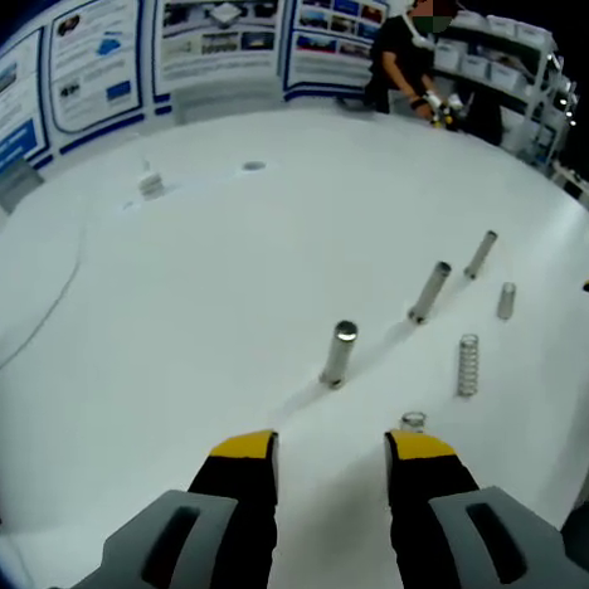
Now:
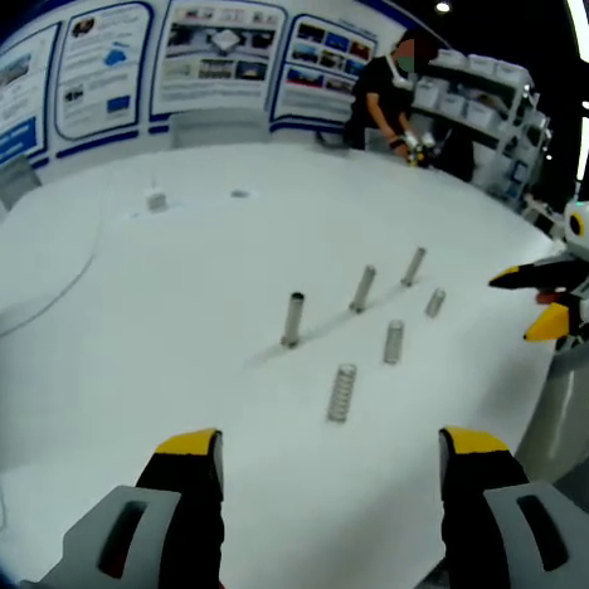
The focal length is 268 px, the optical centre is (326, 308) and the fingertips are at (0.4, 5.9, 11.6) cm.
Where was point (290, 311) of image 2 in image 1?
[334, 344]
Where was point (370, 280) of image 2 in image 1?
[442, 280]
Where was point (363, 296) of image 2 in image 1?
[429, 302]
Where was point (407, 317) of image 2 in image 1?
[477, 326]
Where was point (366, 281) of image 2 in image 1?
[436, 282]
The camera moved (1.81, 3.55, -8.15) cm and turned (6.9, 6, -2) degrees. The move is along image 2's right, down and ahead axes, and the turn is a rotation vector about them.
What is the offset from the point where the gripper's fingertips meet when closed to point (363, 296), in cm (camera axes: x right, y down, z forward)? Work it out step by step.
In image 1: (429, 302)
Lens distortion: small
With the camera's turn undone = (429, 302) rotated by (-6.9, -6, 2) degrees = (398, 337)
Parallax in y = 337 - 296 = 41 px
Pixels from centre = 337 - 308 = 29 px
Depth = (focal length * move down - pixels from centre * move ahead) / parallax = (268 * 3.55 - 29 * (-8.15)) / 41 = (951.4 - (-236.35)) / 41 = 1187.75 / 41 = 29.0 cm
Right of the camera = (x - centre x) * depth / focal length = (363 - 326) * 29.0 / 268 = 4.0 cm
Down from the camera = (y - centre y) * depth / focal length = (296 - 308) * 29.0 / 268 = -1.3 cm
From the fingertips = (right, down, depth) - fingertips = (4.0, -1.3, 29.0) - (0.4, 5.9, 11.6) = (3.6, -7.2, 17.4) cm
Between the fingers? no
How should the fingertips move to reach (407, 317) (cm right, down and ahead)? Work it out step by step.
In image 1: (477, 326)
Lens distortion: large, but it mostly cancels out here
With the camera's turn undone = (477, 326) rotated by (-6.9, -6, 2) degrees = (443, 362)
Parallax in y = 362 - 317 = 45 px
Pixels from centre = 362 - 308 = 54 px
Depth = (focal length * move down - pixels from centre * move ahead) / parallax = (268 * 3.55 - 54 * (-8.15)) / 45 = (951.4 - (-440.1)) / 45 = 1391.5 / 45 = 30.9 cm
Right of the camera ~ 9.6 cm
Down from the camera ~ 1.2 cm
From the fingertips = (right, down, depth) - fingertips = (9.6, 1.2, 30.9) - (0.4, 5.9, 11.6) = (9.2, -4.7, 19.3) cm
Between the fingers? no
